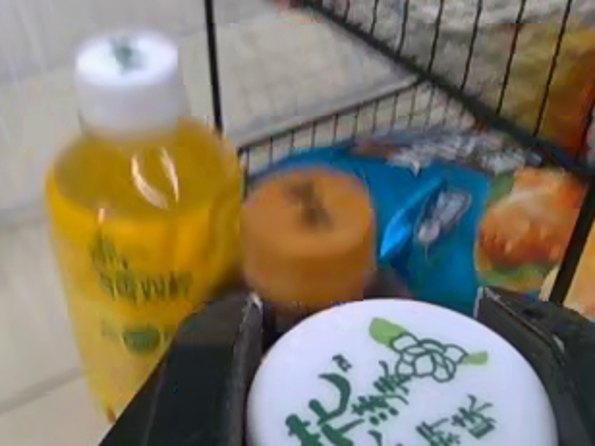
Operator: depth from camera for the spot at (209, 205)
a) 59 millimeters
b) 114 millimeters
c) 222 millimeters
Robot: c
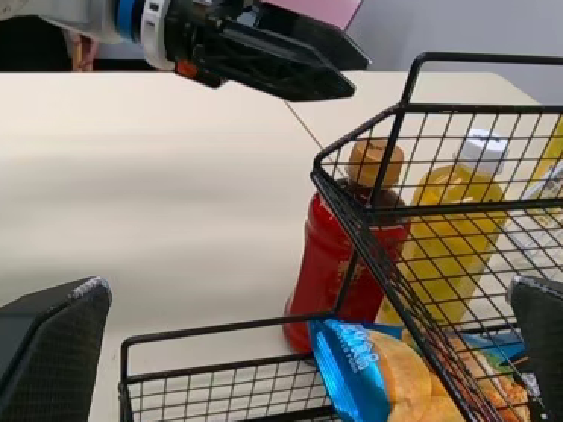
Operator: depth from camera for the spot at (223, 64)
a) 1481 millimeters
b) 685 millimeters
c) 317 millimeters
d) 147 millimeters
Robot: c
